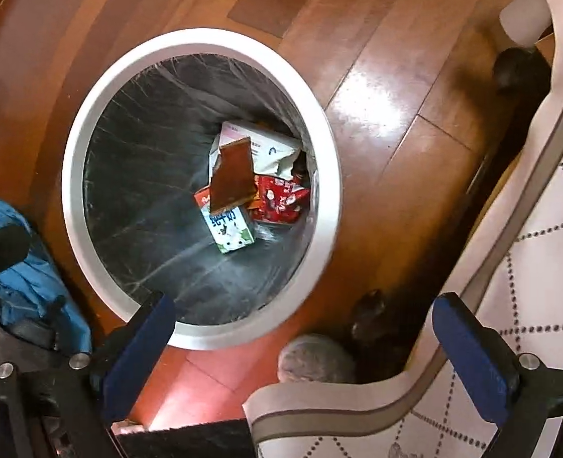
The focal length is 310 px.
Say which is more distant from the camera: the spot at (512, 276) or the spot at (185, 191). the spot at (185, 191)
Point to the red wrapper, then give the depth in cm. (280, 198), 34.7 cm
